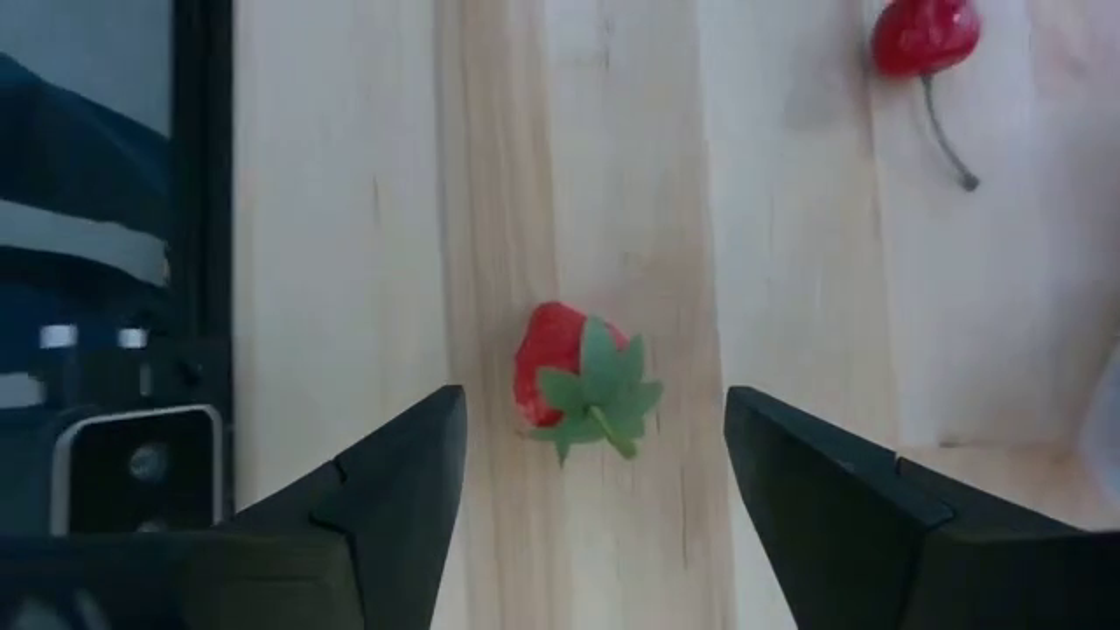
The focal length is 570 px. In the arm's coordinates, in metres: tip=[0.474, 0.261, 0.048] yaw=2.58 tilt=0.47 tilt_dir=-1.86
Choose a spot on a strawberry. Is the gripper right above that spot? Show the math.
Strawberry: pixel (585, 399)
Where the gripper would land: (618, 404)
Error right in the image ~ -0.008 m
Error up in the image ~ 0.001 m
Image right, in the arm's axes = (cos(yaw), sin(yaw)) = (cos(2.58), sin(2.58)) = (-0.846, 0.533)
Image up, in the arm's axes = (-sin(yaw), cos(yaw)) = (-0.533, -0.846)
Move = error right * image right + error up * image up = -0.008 * (-0.846, 0.533) + 0.001 * (-0.533, -0.846) = (0.006, -0.005) m
Target = tip + move = (0.474, 0.261) + (0.006, -0.005) = (0.480, 0.256) m
Length of the move = sqrt(0.006**2 + (-0.005)**2) = 0.008 m
Lined up (within 0.02 m)? 0.008 < 0.02, so yes
